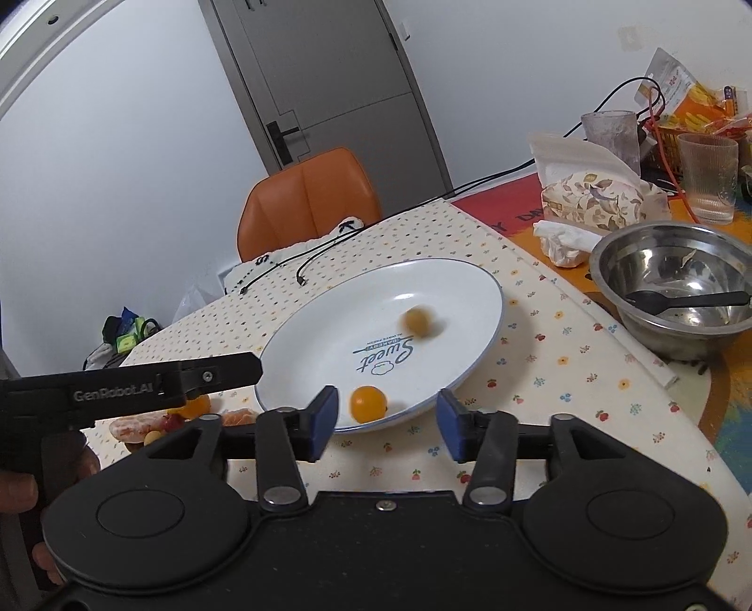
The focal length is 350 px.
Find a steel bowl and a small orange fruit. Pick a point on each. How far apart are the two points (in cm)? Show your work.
Steel bowl: pixel (667, 257), depth ≈ 21.2 cm
Small orange fruit: pixel (366, 399), depth ≈ 21.5 cm
Gap across the image ≈ 25.6 cm
Depth gap = 21.5 - 21.2 = 0.3 cm
Total distance = √(gap across the image² + depth gap²) = √(25.6² + 0.3²) = 25.6 cm
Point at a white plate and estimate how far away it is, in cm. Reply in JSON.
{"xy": [346, 340], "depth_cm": 32.7}
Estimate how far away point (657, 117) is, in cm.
37.2
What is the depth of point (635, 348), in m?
0.190
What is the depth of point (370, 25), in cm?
136.7
